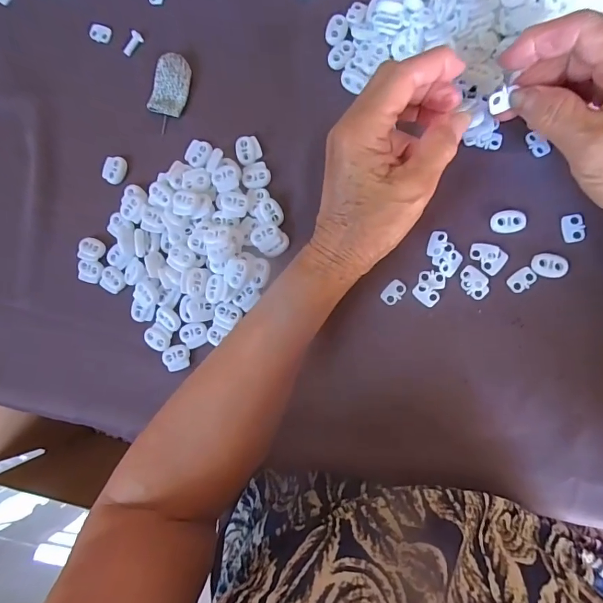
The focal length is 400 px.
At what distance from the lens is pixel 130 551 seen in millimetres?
229

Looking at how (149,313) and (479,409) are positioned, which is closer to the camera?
(479,409)

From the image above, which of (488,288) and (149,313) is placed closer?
(488,288)

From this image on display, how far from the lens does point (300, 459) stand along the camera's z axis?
0.287m

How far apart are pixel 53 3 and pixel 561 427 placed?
1.732 feet

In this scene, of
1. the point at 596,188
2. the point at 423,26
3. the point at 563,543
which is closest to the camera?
the point at 596,188

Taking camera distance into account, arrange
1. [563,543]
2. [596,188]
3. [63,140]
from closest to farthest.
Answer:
[596,188] < [563,543] < [63,140]

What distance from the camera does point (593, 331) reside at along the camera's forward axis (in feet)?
0.891

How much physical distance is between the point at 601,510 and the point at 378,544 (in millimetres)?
166

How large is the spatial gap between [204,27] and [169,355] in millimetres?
269

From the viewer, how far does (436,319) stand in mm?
293

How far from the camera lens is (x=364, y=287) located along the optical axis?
0.299m

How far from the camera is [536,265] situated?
0.279 metres

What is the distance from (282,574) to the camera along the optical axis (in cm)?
20.5

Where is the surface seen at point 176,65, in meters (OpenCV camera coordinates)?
(-0.099, -0.187, 0.321)

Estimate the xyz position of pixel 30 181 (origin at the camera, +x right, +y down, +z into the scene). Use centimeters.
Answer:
(-23.3, -10.3, 34.8)

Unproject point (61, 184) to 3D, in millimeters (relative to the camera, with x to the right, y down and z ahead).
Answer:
(-209, -102, 352)

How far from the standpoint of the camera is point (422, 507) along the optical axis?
0.245 metres

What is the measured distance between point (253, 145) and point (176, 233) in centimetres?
9.1

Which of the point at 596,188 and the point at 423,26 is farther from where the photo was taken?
the point at 423,26

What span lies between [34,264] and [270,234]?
216mm

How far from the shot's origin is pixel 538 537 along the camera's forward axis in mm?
253
